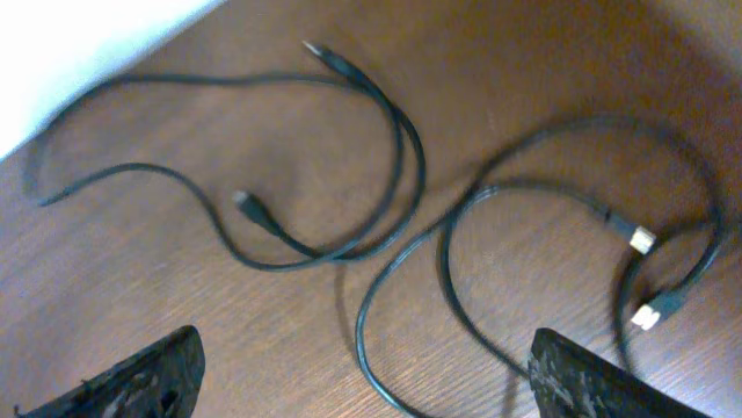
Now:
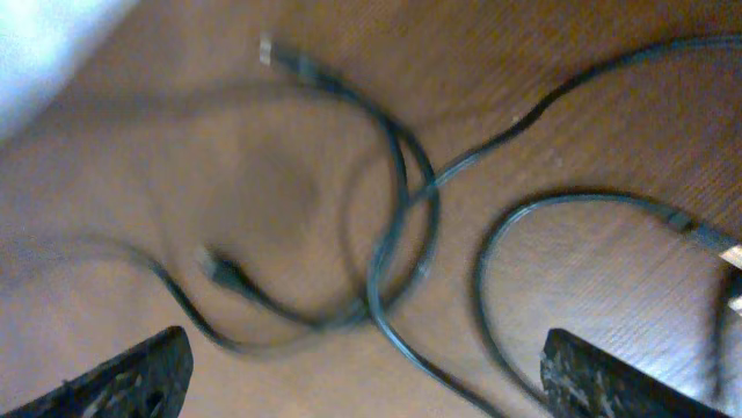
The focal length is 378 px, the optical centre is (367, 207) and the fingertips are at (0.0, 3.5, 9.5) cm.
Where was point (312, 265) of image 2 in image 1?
[322, 212]
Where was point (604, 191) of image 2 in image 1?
[550, 183]
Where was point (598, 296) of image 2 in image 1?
[536, 262]
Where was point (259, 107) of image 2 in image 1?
[296, 92]
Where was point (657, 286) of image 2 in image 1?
[581, 259]
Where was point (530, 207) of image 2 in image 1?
[493, 188]
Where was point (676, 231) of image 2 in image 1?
[599, 219]
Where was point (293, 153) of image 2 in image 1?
[318, 129]
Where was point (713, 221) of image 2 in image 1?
[626, 210]
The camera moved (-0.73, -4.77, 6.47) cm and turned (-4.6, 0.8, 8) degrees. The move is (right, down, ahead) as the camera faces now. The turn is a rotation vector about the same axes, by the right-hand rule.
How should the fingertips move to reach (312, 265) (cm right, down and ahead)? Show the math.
Same point in image 1: (322, 212)
Lens distortion: small
With the camera's turn undone = (322, 212) rotated by (4.6, -0.8, -8) degrees = (316, 188)
Shift in y = 188 - 265 = -77 px
Pixels from centre = 188 - 207 = -19 px
Depth = (focal length * move down - pixels from centre * move ahead) / shift = (378 * (-4.77) - (-19) * 6.47) / (-77) = (-1803.06 - (-122.93)) / (-77) = -1680.13 / (-77) = 21.8 cm
Right of the camera = (x - centre x) * depth / focal length = (312 - 367) * 21.8 / 378 = -3.2 cm
Down from the camera = (y - centre y) * depth / focal length = (265 - 207) * 21.8 / 378 = 3.3 cm
From the fingertips = (right, down, depth) - fingertips = (-3.2, 3.3, 21.8) - (0.0, 3.5, 9.5) = (-3.2, -0.2, 12.3) cm
Between the fingers? no
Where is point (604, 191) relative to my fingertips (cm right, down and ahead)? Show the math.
Same point in image 1: (550, 183)
Lens distortion: small
With the camera's turn undone = (550, 183) rotated by (4.6, -0.8, -8) degrees = (538, 128)
Shift in x = 538 - 604 = -66 px
Pixels from centre = 538 - 367 = 171 px
Depth = (focal length * move right - pixels from centre * move ahead) / shift = (378 * (-0.73) - 171 * 6.47) / (-66) = (-275.94 - 1106.37) / (-66) = -1382.31 / (-66) = 20.9 cm
Right of the camera ~ 13.3 cm
Down from the camera ~ -0.9 cm
From the fingertips = (right, down, depth) - fingertips = (13.3, -0.9, 20.9) - (0.0, 3.5, 9.5) = (13.3, -4.4, 11.4) cm
Between the fingers? no
